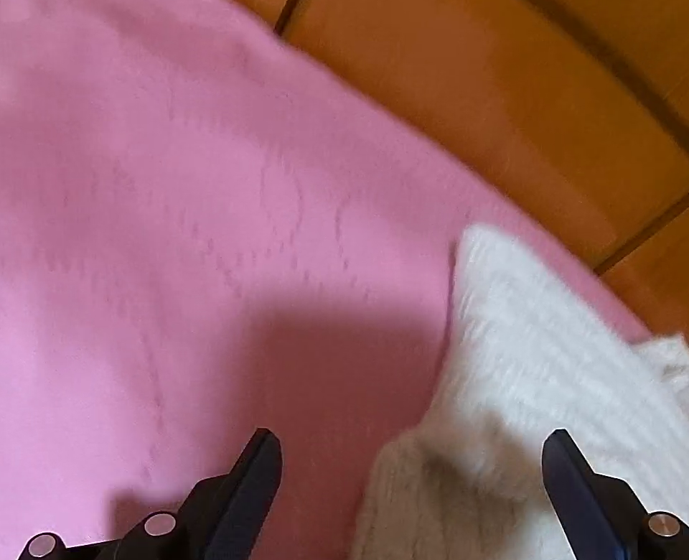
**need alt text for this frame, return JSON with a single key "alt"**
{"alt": "Wrist camera view of a white cloth on a pink fabric surface, with orange-brown tiles or panels at the top right and two dark gripper fingers at the bottom"}

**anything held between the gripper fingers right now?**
No, nothing gripped

**Guess how far the pink bedspread at x=54, y=205 is from the lens. In cm, please.**
About 18.8 cm

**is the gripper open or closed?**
Open

